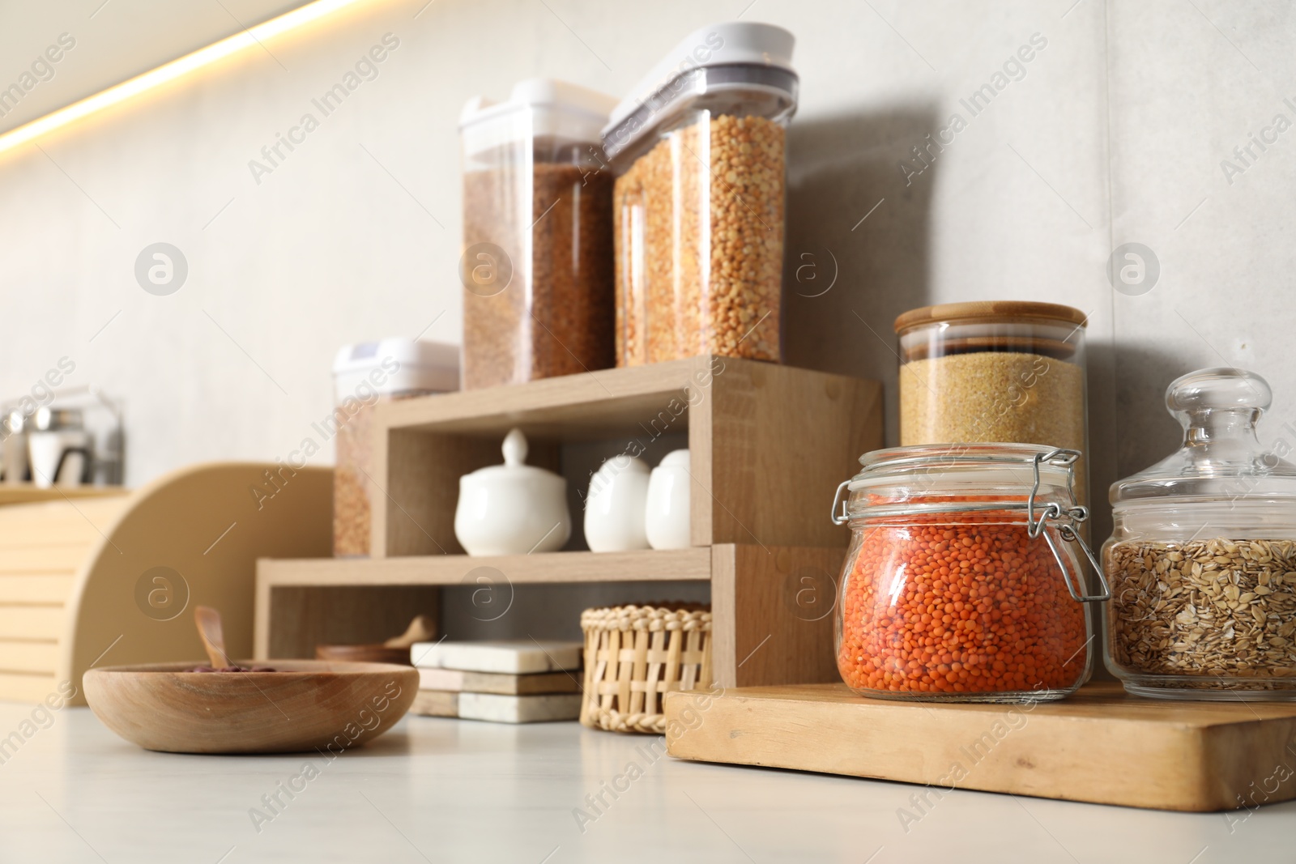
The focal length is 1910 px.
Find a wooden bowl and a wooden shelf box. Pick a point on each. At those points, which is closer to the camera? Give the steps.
Wooden bowl: pixel (250, 706), depth ≈ 101.4 cm
Wooden shelf box: pixel (634, 414), depth ≈ 126.6 cm
Depths: 101.4 < 126.6
Closer to the camera: wooden bowl
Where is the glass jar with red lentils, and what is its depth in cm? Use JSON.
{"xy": [963, 576], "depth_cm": 94.6}
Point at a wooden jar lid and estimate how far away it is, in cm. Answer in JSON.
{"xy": [991, 313], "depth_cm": 109.1}
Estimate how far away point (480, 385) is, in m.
1.329
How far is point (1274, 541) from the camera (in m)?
0.964
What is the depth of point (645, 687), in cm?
114.3
